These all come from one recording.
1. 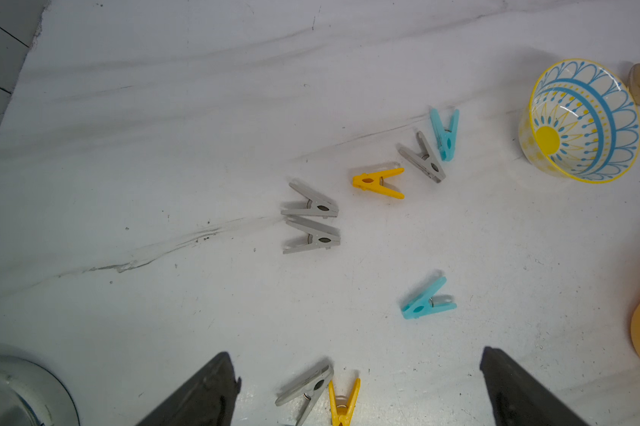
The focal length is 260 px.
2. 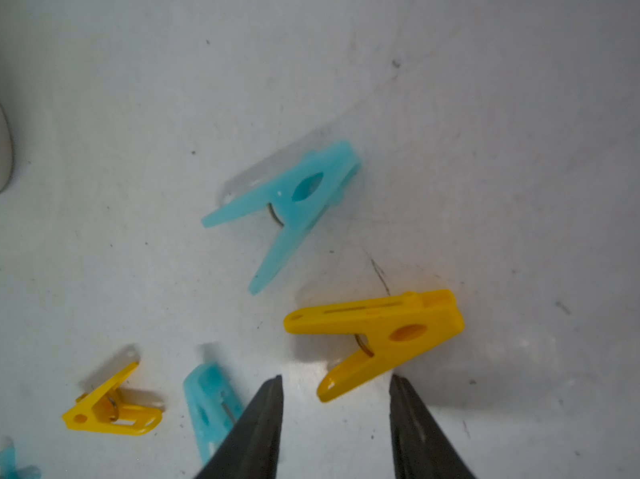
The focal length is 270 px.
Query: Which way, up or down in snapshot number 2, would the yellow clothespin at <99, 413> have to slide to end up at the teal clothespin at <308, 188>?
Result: Up
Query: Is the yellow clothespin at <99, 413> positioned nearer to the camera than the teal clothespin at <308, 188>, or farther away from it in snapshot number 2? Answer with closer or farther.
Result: Farther
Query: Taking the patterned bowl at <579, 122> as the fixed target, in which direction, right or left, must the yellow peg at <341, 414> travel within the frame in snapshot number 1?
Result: Right
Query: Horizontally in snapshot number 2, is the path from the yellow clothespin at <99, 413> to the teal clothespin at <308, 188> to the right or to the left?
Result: Right
